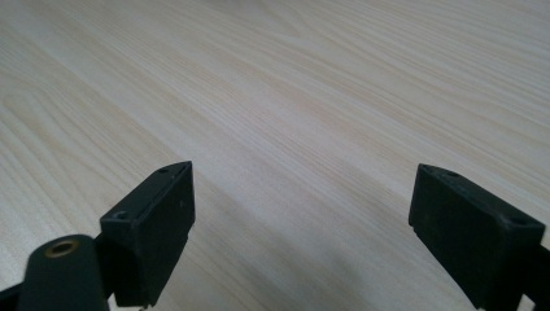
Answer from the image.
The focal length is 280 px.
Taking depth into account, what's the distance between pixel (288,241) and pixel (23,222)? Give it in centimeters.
I'd say 12.2 cm.
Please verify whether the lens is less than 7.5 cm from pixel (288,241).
no
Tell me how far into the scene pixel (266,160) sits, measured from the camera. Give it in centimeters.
Depth: 15.4 cm.
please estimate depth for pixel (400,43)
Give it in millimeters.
I'd say 221 mm.
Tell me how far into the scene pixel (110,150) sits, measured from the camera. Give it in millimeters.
Pixel (110,150) sits about 151 mm away.
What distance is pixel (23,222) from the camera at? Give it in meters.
Pixel (23,222) sits about 0.128 m away.
